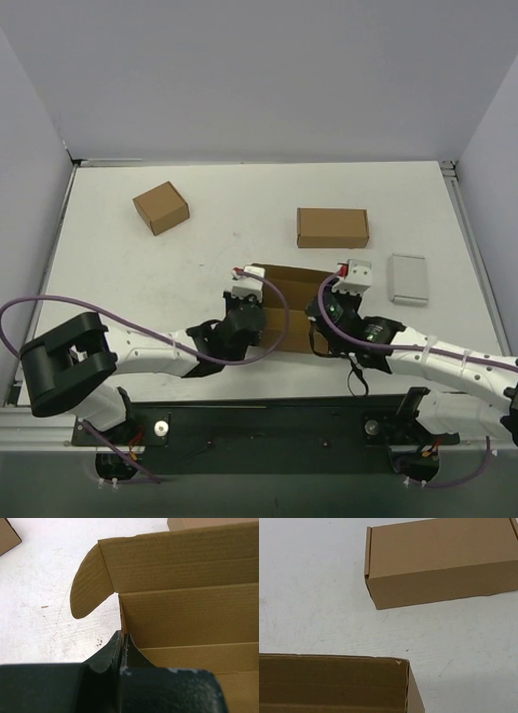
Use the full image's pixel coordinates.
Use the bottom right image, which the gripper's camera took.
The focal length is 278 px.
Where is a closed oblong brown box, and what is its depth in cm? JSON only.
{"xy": [445, 557], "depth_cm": 30.1}
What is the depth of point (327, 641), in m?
0.322
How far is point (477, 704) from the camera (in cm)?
25.9
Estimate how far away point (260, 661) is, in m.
0.160
